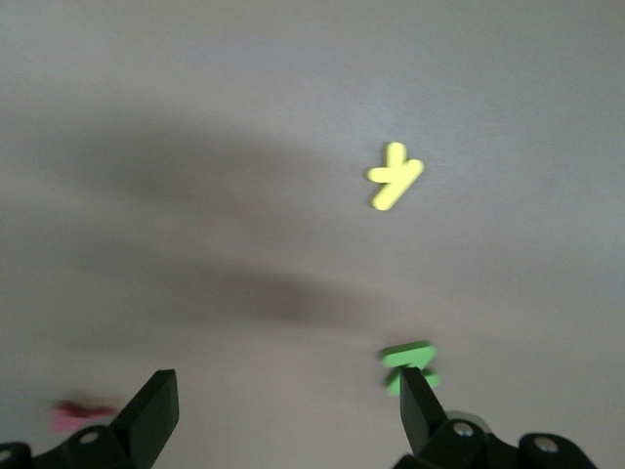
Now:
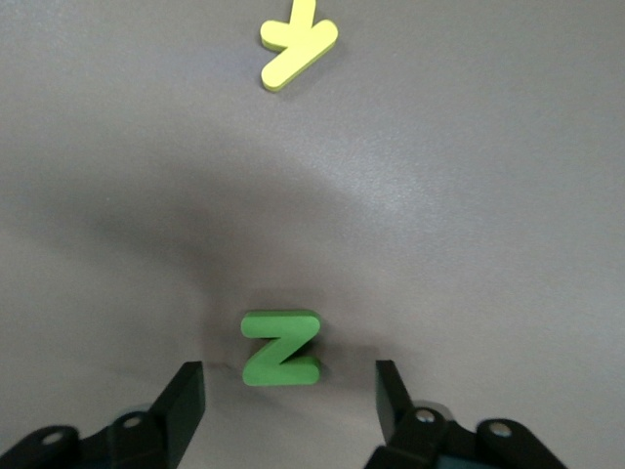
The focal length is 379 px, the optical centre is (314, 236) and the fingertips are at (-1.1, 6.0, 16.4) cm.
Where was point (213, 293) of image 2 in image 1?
[360, 339]
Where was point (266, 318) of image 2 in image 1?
[397, 351]
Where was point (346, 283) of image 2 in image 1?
[450, 320]
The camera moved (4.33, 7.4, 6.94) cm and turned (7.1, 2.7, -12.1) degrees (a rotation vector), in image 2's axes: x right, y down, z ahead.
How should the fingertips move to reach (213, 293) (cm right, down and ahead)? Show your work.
Same point in image 1: (360, 339)
Lens distortion: small
Corrected for the turn = (360, 339) rotated by (-7.1, -2.7, 12.1) degrees = (315, 397)
Shift in y = 397 - 293 = 104 px
Pixels from centre = 397 - 236 = 161 px
Depth = (focal length × move down - pixels from centre × move ahead) / shift = (379 × 7.4 - 161 × 6.94) / 104 = (2804.6 - 1117.34) / 104 = 1687.26 / 104 = 16.2 cm
Right of the camera = (x - centre x) × depth / focal length = (213 - 314) × 16.2 / 379 = -4.3 cm
Down from the camera = (y - centre y) × depth / focal length = (293 - 236) × 16.2 / 379 = 2.4 cm
From the fingertips = (right, down, depth) - fingertips = (-4.3, 2.4, 16.2) - (-1.1, 6.0, 16.4) = (-3.2, -3.6, -0.2) cm
Would closing now pinch that exact spot? no
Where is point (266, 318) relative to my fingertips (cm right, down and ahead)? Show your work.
Same point in image 1: (397, 351)
Lens distortion: small
Corrected for the turn = (397, 351) rotated by (-7.1, -2.7, 12.1) degrees = (350, 417)
Shift in y = 417 - 318 = 99 px
Pixels from centre = 417 - 236 = 181 px
Depth = (focal length × move down - pixels from centre × move ahead) / shift = (379 × 7.4 - 181 × 6.94) / 99 = (2804.6 - 1256.14) / 99 = 1548.46 / 99 = 15.6 cm
Right of the camera = (x - centre x) × depth / focal length = (266 - 314) × 15.6 / 379 = -2.0 cm
Down from the camera = (y - centre y) × depth / focal length = (318 - 236) × 15.6 / 379 = 3.4 cm
From the fingertips = (right, down, depth) - fingertips = (-2.0, 3.4, 15.6) - (-1.1, 6.0, 16.4) = (-0.9, -2.6, -0.8) cm
Would closing now pinch that exact spot? no
